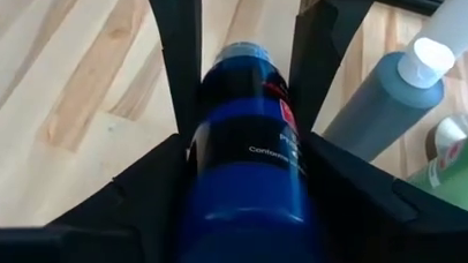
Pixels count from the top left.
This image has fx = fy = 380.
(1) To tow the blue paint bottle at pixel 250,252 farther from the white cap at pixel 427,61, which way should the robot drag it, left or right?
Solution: left
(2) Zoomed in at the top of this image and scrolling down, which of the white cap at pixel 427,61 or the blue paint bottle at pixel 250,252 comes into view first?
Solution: the white cap
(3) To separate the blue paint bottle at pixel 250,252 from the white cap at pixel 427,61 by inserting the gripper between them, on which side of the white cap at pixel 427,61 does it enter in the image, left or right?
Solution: left
